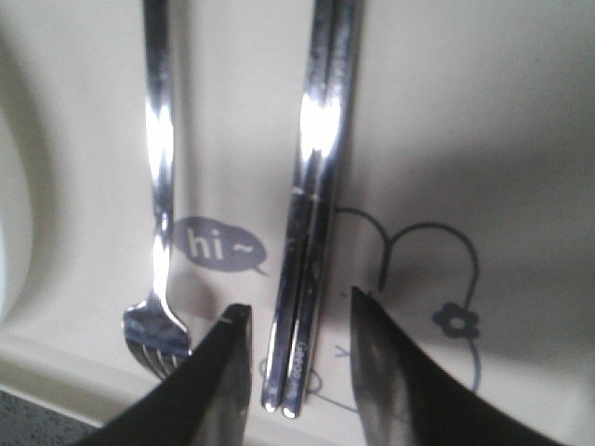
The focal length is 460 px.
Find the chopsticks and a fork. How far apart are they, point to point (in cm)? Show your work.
Chopsticks: pixel (311, 204), depth ≈ 12.2 cm
Fork: pixel (158, 186), depth ≈ 13.4 cm
Offset across the image ≈ 4.5 cm
Depth offset = 13.4 − 12.2 = 1.2 cm
Total distance = √(offset across the image² + depth offset²) = √(4.5² + 1.2²) = 4.7 cm
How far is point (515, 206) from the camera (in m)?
0.11
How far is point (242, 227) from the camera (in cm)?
13.5
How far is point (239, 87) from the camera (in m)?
0.12
